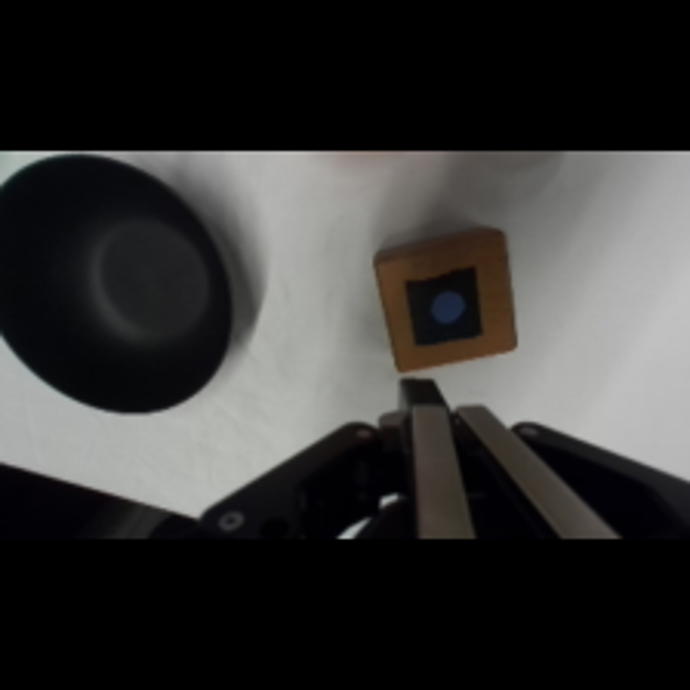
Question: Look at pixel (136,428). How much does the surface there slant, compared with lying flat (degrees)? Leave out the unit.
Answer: 0

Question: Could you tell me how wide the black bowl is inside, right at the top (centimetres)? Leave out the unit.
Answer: 16

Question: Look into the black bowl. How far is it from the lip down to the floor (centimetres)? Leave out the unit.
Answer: 5

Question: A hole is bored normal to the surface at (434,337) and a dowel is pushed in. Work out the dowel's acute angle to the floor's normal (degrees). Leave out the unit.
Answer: 5

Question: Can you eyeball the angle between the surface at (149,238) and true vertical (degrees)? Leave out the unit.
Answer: 89

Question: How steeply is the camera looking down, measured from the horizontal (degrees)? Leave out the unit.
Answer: 71

